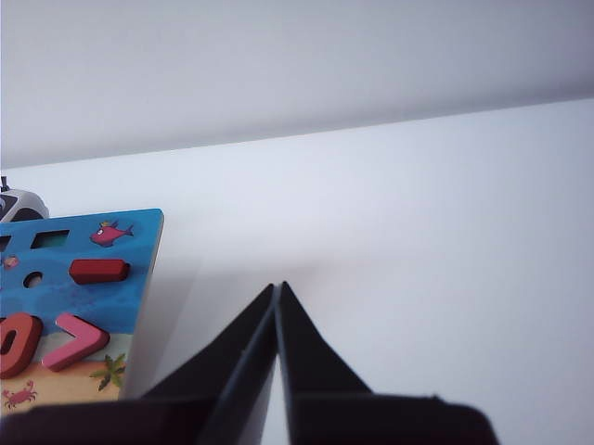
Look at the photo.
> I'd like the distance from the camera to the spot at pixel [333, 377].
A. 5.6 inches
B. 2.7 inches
B.
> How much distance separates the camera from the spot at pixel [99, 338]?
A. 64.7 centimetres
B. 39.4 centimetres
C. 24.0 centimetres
C.
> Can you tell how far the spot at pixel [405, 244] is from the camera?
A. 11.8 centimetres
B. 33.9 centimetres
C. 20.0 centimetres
B.
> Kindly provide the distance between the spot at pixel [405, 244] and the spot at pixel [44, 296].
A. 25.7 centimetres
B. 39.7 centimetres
A.
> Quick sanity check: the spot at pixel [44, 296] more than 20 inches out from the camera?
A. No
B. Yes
A.
